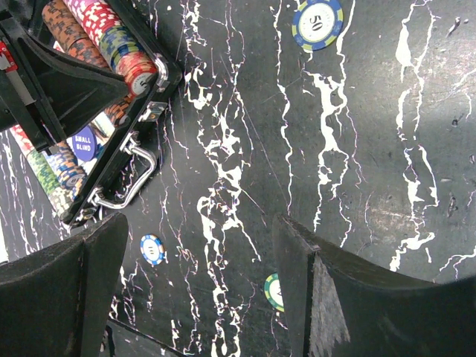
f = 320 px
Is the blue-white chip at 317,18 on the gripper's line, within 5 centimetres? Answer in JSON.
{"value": false}
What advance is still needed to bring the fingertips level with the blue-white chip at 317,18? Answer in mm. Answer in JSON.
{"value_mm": 172}
